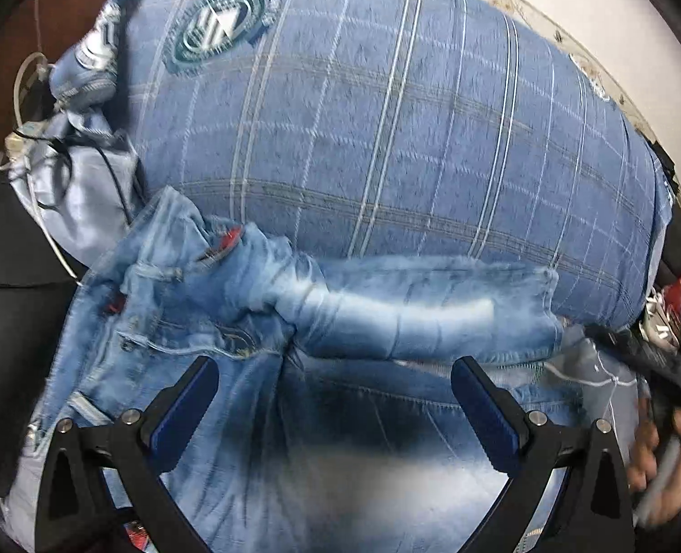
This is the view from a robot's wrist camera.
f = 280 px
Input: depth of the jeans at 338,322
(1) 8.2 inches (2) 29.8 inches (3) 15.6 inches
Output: 1
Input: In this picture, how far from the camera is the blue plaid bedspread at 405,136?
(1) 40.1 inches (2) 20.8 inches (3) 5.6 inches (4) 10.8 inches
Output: 4
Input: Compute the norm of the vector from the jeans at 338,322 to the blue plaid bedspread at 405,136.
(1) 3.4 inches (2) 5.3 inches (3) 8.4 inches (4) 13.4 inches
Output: 3
